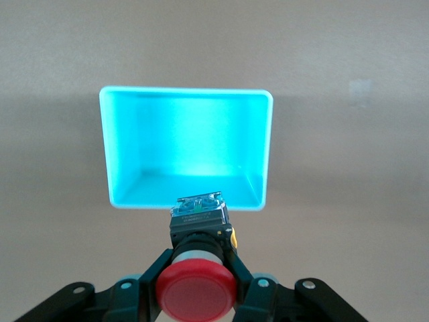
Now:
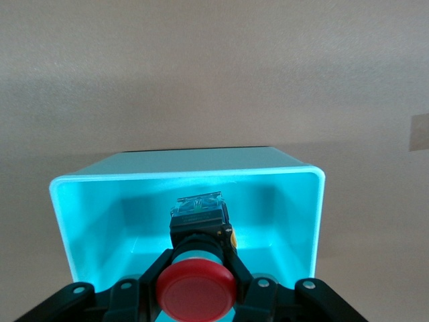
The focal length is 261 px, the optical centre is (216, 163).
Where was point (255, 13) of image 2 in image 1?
out of view
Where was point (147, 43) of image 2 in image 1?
[164, 15]
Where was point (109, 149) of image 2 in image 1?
hidden
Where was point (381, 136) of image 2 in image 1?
[329, 94]
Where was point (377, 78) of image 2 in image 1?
[325, 50]
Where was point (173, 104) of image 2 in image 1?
[180, 60]
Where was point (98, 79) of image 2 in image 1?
[129, 38]
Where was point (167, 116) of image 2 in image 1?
[175, 68]
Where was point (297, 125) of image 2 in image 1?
[267, 81]
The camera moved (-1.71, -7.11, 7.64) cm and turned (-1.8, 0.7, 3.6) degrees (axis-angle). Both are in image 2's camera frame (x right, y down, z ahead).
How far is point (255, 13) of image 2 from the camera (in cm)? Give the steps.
In image 1: out of view, so can't triangulate
Estimated depth: about 17.7 cm
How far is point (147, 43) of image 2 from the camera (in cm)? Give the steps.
In image 1: (164, 15)
Lens distortion: small
Without the rotation = (164, 15) rotated by (1.8, -0.7, -3.6) degrees = (150, 7)
Parallax in y = 7 - 43 = -36 px
Pixels from centre = 7 - 163 = -156 px
Depth = (focal length * move down - pixels from centre * move ahead) / parallax = (261 * (-7.11) - (-156) * 7.64) / (-36) = (-1855.71 - (-1191.84)) / (-36) = -663.87 / (-36) = 18.4 cm
